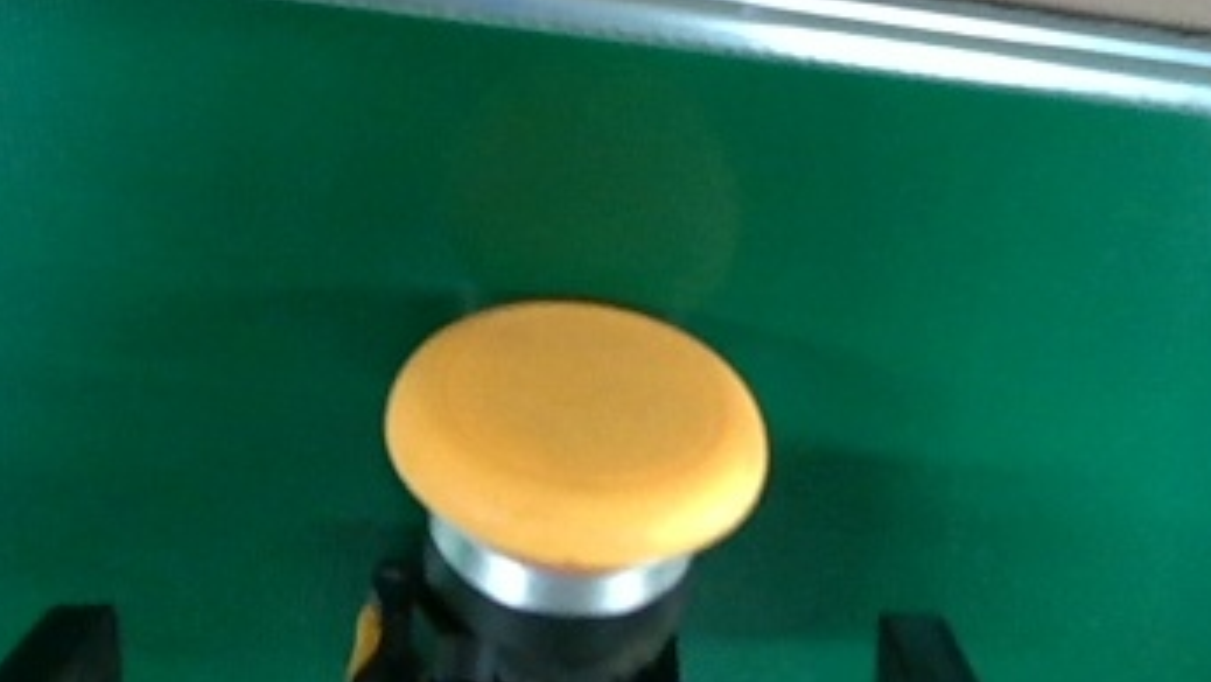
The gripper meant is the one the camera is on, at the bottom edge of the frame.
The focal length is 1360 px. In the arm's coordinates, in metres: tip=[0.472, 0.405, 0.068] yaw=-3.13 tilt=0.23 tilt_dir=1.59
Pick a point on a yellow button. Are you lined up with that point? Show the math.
Yellow button: at (579, 435)
Spot straight below the gripper: (511, 655)
Gap right in the image ≈ 0.009 m
Gap up in the image ≈ 0.039 m
Image right, in the arm's axes = (cos(yaw), sin(yaw)) = (cos(-3.13), sin(-3.13)) = (-1.000, -0.012)
Image up, in the arm's axes = (-sin(yaw), cos(yaw)) = (0.012, -1.000)
Move = gap right × image right + gap up × image up = 0.009 × (-1.000, -0.012) + 0.039 × (0.012, -1.000) = (-0.009, -0.039) m
Target = tip + move = (0.472, 0.405) + (-0.009, -0.039) = (0.463, 0.366) m
Distance to move = √((-0.009)² + (-0.039)²) = 0.040 m
Lined up (within 0.02 m)? 0.040 ≥ 0.02, so no
